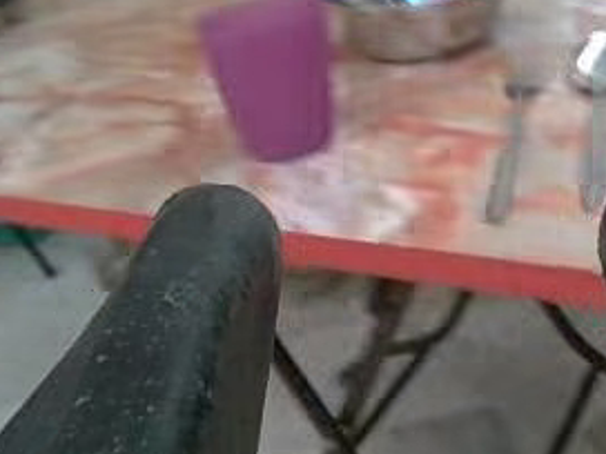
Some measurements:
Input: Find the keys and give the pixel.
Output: I can't tell, because I don't see any keys.
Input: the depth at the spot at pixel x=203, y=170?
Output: 506 mm.
